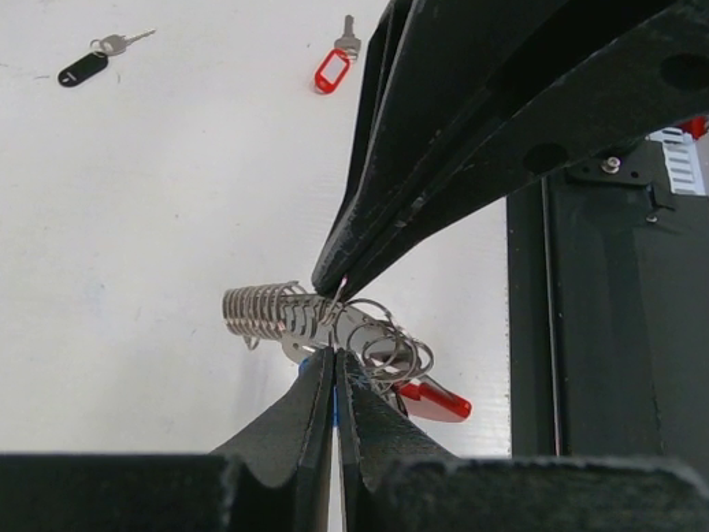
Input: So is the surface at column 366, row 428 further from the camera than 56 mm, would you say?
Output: yes
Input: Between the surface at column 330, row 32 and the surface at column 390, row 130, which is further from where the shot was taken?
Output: I think the surface at column 330, row 32.
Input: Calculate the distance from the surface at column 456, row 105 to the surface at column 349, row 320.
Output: Close to 76 mm.
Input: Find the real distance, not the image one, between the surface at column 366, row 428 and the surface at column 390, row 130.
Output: I get 66 mm.
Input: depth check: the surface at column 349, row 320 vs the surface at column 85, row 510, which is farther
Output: The surface at column 349, row 320 is the farther one.
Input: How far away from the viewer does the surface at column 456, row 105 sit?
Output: Roughly 111 mm.
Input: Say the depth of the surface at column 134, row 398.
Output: The camera is 348 mm from the surface at column 134, row 398.
